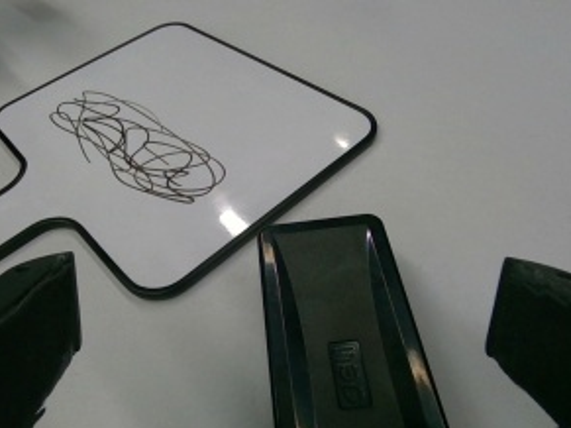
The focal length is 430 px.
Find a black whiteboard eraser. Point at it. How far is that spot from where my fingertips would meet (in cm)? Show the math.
Where the fingertips would meet: pixel (272, 260), depth ~ 11.2 cm
Black whiteboard eraser: pixel (360, 417), depth ~ 12.0 cm
Forward = object depth - fingertip depth = 12.0 - 11.2 = 0.8 cm
Right of the fingertips ~ 2.6 cm
Down from the fingertips ~ 4.5 cm
Straight-line distance = sqrt(forward**2 + right**2 + down**2) = sqrt(0.8**2 + 2.6**2 + 4.5**2) = 5.3 cm
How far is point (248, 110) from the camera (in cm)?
25.3
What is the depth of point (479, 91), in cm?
24.3
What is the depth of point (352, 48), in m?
0.284
